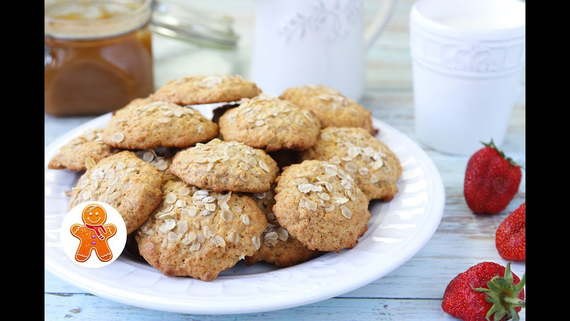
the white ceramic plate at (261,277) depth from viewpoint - 461 mm
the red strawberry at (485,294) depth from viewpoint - 460 mm
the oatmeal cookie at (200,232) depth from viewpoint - 462 mm
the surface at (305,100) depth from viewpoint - 577 mm
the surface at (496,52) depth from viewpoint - 621 mm
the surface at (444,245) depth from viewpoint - 550 mm
